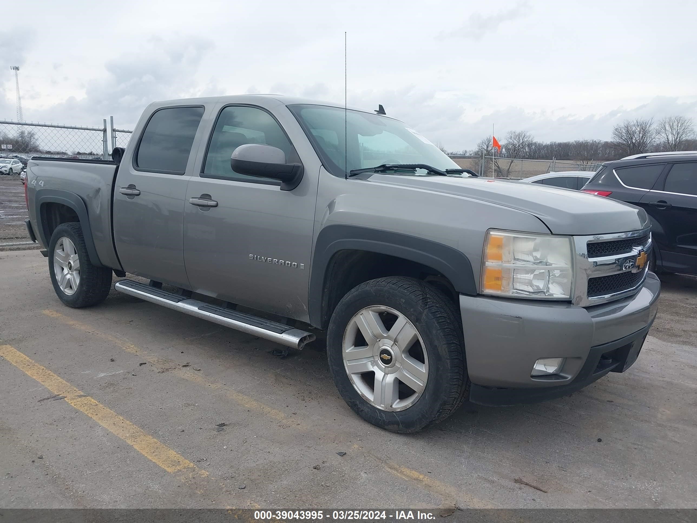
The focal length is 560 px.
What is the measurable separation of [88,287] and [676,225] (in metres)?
6.44

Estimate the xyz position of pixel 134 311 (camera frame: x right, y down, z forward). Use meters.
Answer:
(-2.12, 0.49, 5.52)

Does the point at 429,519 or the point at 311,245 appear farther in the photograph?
the point at 311,245

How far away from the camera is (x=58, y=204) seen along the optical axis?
18.4ft

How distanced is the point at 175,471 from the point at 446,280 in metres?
1.72

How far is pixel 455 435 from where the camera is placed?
311 centimetres

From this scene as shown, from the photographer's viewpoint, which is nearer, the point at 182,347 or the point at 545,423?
the point at 545,423

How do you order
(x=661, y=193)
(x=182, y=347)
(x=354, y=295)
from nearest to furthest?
(x=354, y=295)
(x=182, y=347)
(x=661, y=193)

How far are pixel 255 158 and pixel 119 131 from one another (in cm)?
841

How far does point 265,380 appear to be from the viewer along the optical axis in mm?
3838

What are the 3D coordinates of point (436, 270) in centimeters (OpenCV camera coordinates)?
(47, 5, 302)

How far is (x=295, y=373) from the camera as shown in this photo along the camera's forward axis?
3.99 m

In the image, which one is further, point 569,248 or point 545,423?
point 545,423

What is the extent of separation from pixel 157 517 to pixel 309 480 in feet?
2.22

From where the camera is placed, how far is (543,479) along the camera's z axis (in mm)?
2684

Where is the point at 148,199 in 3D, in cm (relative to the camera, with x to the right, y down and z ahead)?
(-156, -49, 435)

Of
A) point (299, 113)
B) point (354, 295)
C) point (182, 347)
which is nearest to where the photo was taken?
point (354, 295)

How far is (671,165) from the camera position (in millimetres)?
6762

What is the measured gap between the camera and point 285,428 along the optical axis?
3.12 metres

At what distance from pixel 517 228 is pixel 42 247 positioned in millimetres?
5204

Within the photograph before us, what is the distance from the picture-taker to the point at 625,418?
3.35m

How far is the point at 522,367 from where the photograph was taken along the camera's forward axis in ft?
8.61

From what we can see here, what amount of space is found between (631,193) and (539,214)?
5.07 meters
